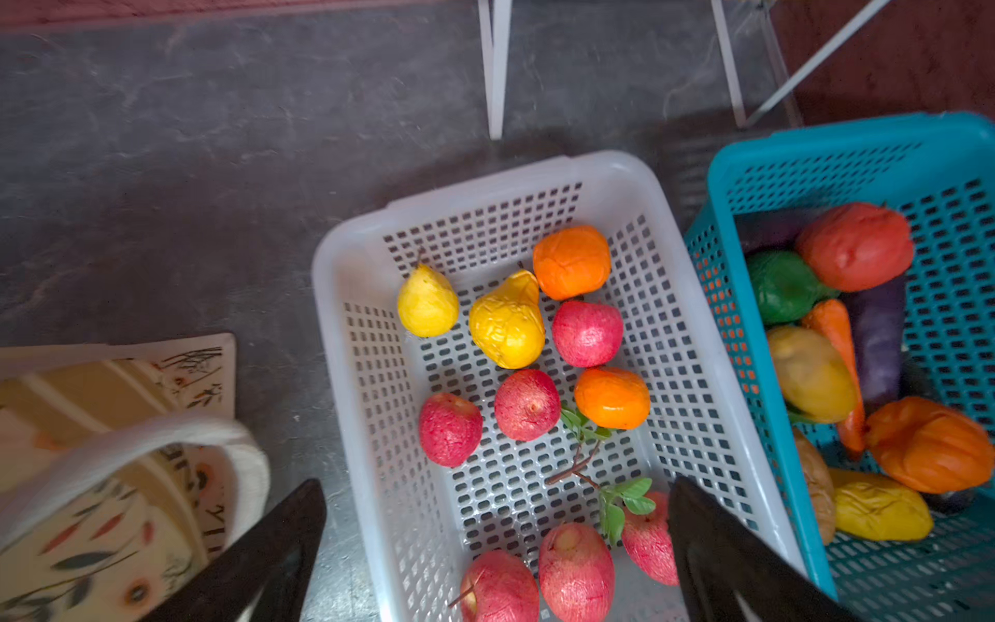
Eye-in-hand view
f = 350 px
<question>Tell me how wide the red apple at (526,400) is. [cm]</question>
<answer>5.4 centimeters.</answer>
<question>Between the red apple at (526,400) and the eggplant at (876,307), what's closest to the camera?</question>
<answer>The red apple.</answer>
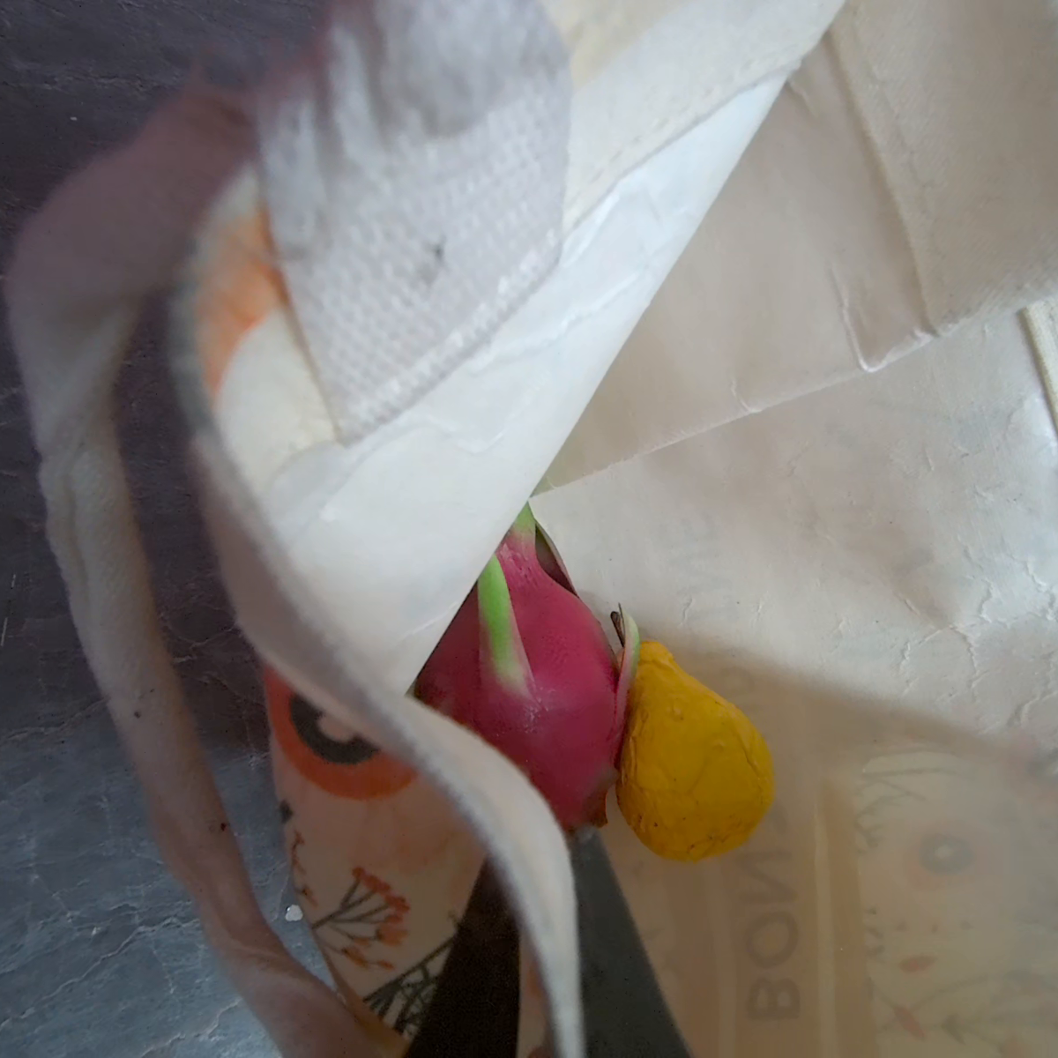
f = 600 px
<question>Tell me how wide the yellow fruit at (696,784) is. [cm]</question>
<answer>6.2 centimeters.</answer>
